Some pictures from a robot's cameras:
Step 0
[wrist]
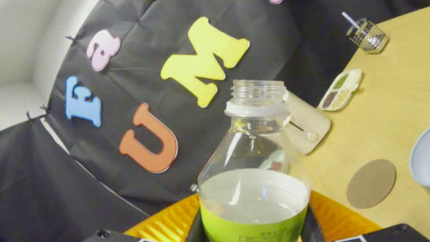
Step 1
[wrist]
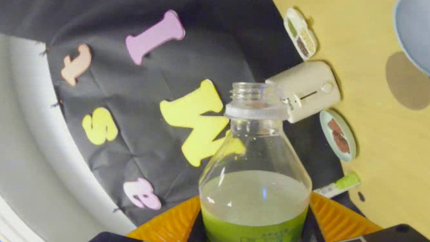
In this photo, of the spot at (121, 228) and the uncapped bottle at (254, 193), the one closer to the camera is the uncapped bottle at (254, 193).
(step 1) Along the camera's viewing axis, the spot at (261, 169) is 3.9 inches out.
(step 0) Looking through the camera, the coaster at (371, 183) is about 10.2 inches away.
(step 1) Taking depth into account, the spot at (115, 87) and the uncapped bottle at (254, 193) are 35.0 inches apart.
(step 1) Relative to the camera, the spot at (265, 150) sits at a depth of 4.0 inches.
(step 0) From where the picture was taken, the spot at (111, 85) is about 37.8 inches away.
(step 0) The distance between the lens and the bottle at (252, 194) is 3.6 inches.
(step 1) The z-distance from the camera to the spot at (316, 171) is 30.1 inches.
